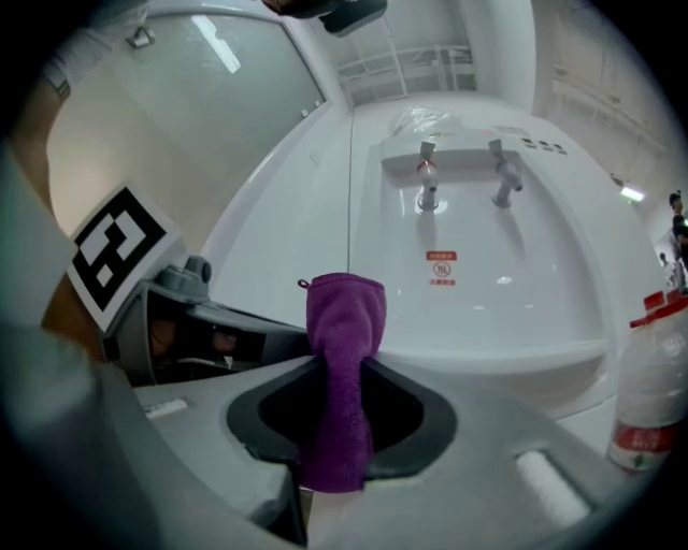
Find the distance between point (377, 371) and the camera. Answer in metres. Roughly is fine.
Point (377, 371) sits 0.08m from the camera.
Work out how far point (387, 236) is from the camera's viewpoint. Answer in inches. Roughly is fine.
Point (387, 236) appears at a camera distance of 7in.
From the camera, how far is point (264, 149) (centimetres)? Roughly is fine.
Point (264, 149) appears at a camera distance of 59cm.
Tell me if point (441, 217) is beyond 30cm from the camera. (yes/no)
no
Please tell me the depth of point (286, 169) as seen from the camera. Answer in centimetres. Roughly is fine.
Measured from the camera, point (286, 169) is 68cm away.
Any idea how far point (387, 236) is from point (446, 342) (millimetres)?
Point (446, 342) lies at a distance from point (387, 236) of about 132mm.
